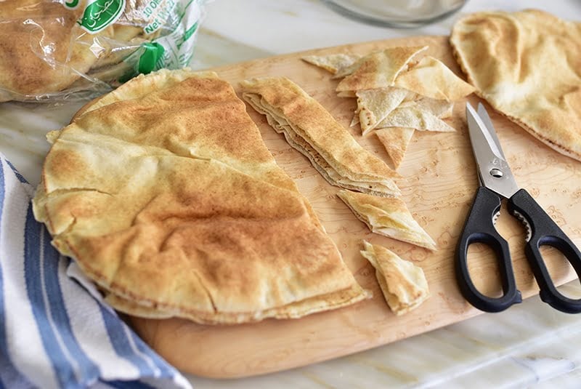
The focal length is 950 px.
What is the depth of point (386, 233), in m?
0.67
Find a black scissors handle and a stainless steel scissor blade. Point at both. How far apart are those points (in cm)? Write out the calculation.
Black scissors handle: pixel (496, 243), depth ≈ 67.0 cm
Stainless steel scissor blade: pixel (489, 153), depth ≈ 74.1 cm
Difference across the image ≈ 6.7 cm
Depth difference = 74.1 - 67.0 = 7.1 cm
Distance = sqrt(difference across the image^2 + depth difference^2) = sqrt(6.7^2 + 7.1^2) = 9.8 cm
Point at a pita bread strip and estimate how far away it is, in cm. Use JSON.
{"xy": [387, 217], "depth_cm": 67.6}
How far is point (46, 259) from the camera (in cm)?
61.7
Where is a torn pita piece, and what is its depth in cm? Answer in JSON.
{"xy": [187, 209], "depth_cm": 63.6}
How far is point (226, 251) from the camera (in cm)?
61.5
